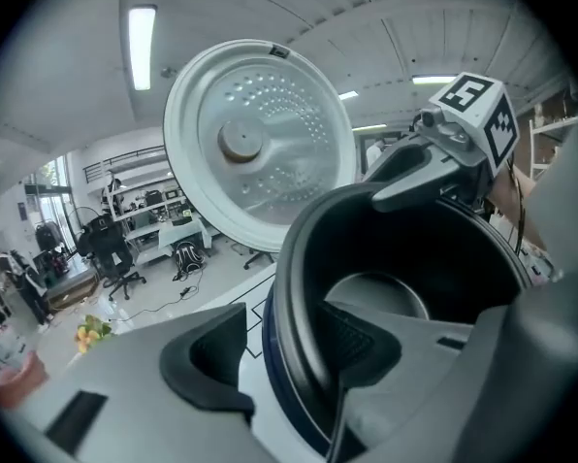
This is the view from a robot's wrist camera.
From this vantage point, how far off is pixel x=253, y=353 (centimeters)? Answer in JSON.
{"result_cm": 24.2}

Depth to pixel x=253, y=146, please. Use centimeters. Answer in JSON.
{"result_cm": 13.8}

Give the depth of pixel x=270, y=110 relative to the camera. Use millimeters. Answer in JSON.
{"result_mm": 144}

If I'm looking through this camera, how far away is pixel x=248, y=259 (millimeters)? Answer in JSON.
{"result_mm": 2073}

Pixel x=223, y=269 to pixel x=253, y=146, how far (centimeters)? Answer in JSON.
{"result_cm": 206.7}

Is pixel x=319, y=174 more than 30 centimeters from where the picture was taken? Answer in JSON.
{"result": false}

